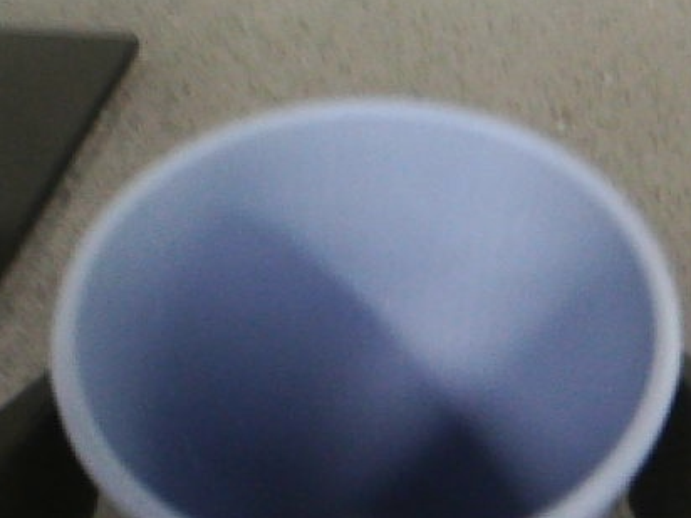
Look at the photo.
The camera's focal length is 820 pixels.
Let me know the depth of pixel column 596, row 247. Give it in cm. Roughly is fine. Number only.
12
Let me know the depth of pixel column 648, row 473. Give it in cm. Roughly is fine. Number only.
9
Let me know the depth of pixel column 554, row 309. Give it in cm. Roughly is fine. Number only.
12
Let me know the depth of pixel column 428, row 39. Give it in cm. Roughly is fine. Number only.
36
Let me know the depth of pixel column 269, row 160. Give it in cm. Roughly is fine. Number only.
12
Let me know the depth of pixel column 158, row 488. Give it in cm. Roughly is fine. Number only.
11
